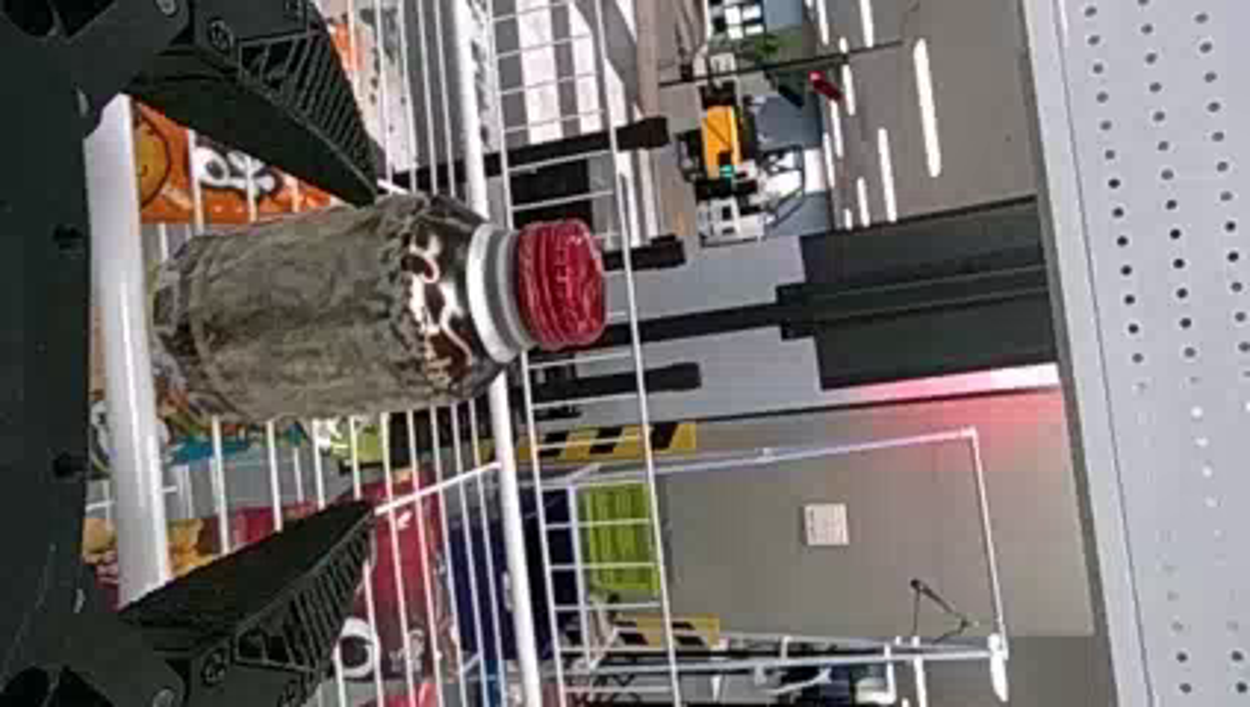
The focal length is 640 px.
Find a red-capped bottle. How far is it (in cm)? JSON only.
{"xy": [346, 310], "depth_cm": 17.1}
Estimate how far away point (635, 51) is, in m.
6.244
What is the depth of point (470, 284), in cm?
17.5
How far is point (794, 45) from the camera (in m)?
8.173
